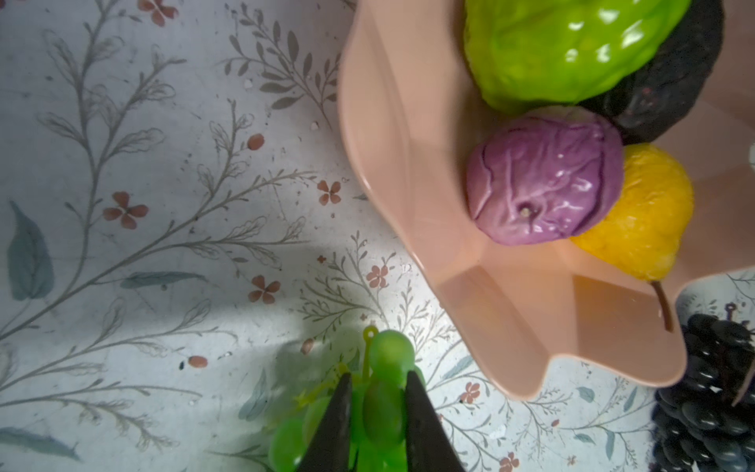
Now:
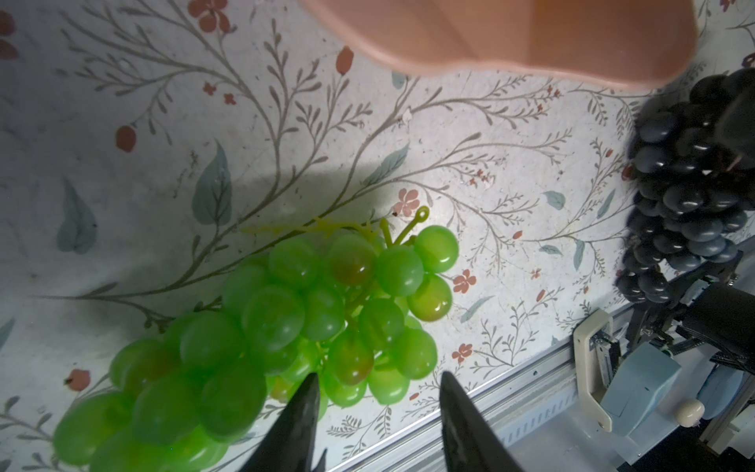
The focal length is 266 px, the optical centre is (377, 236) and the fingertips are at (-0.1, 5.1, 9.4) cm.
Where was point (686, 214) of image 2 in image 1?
[707, 431]
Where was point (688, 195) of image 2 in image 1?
[704, 414]
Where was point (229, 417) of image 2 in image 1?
out of view
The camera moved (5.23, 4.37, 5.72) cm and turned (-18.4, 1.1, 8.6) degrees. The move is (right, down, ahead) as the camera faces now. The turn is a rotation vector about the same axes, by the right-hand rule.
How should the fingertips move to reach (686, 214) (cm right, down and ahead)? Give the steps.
Match in image 1: (707, 431)
Lens distortion: small, but non-square pixels can throw off triangulation
Depth by eye ≈ 18.4 cm
Right of the camera ≈ 21.5 cm
Down from the camera ≈ -1.4 cm
Offset = (right, down, depth) - fingertips = (21.5, -1.4, 18.4) - (-0.1, 5.1, 9.4) = (21.6, -6.5, 9.0) cm
Between the fingers? no
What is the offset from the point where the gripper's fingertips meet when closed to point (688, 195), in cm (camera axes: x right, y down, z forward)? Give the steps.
Match in image 1: (704, 414)
Lens distortion: small, but non-square pixels can throw off triangulation
Depth by eye ≈ 17.2 cm
Right of the camera ≈ 20.2 cm
Down from the camera ≈ -2.5 cm
Offset = (right, down, depth) - fingertips = (20.2, -2.5, 17.2) - (-0.1, 5.1, 9.4) = (20.3, -7.6, 7.8) cm
Between the fingers? no
